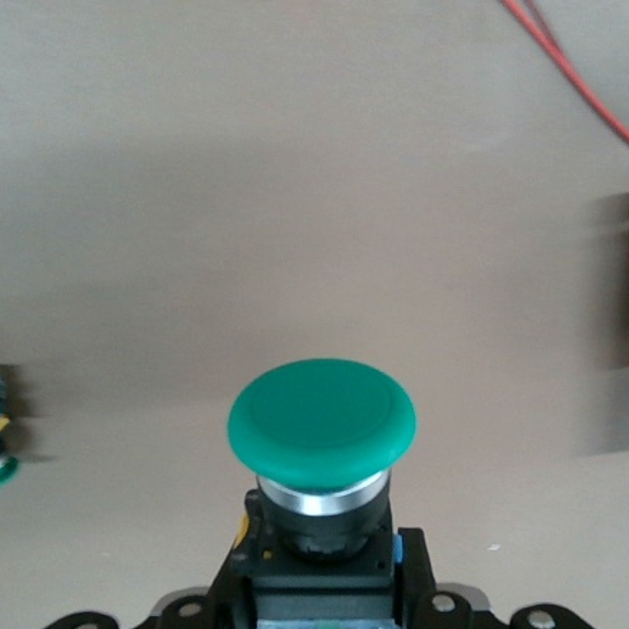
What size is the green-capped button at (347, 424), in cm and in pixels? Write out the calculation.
Real size: about 3.6 cm
Edge pixels: (229, 424), (414, 424)
Size in pixels = 414 - 229 = 185 px
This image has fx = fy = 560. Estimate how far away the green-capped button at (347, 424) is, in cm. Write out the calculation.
Distance from the camera = focal length * real size / size in pixels = 560 * 3.6 / 185 = 10.9 cm
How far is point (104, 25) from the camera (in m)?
0.269
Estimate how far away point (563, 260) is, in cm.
33.5
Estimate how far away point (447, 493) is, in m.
0.415
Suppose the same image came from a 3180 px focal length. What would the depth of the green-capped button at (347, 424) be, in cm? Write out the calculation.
Distance from the camera = focal length * real size / size in pixels = 3180 * 3.6 / 185 = 61.9 cm
